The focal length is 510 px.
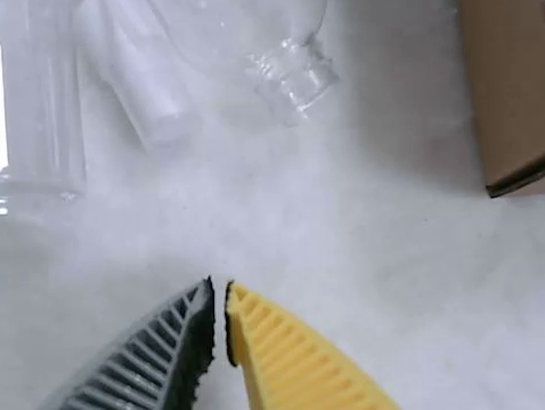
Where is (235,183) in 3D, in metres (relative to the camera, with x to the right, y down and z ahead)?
(-0.012, -0.007, 0.167)

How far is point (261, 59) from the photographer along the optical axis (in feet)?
0.56

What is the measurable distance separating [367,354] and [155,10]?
0.13 meters

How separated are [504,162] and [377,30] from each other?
0.06 metres

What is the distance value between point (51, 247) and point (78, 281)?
15 mm

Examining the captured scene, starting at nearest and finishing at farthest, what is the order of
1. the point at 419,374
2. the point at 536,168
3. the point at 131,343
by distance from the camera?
the point at 131,343
the point at 536,168
the point at 419,374

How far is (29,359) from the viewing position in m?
0.16

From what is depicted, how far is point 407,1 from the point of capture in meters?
0.17

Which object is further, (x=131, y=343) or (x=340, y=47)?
(x=340, y=47)

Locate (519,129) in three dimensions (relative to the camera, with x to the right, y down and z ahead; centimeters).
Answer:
(6.2, -1.9, 13.3)

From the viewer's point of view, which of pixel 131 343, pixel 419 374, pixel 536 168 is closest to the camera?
pixel 131 343

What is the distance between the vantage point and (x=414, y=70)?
0.17m

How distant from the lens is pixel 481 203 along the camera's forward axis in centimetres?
16.2

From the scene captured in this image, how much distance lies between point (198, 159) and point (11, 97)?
6.3 centimetres

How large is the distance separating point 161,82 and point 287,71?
4.2 cm

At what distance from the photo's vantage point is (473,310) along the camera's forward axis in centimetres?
15.6

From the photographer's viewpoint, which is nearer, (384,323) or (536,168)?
(536,168)

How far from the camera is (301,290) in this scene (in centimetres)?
15.9

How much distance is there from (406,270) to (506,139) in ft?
0.15

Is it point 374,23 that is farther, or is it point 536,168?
point 374,23

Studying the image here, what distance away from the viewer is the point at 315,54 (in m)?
0.17

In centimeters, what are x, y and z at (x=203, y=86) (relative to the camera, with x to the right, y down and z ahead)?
(-2.3, -3.9, 17.0)

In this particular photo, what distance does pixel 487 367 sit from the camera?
0.500 ft
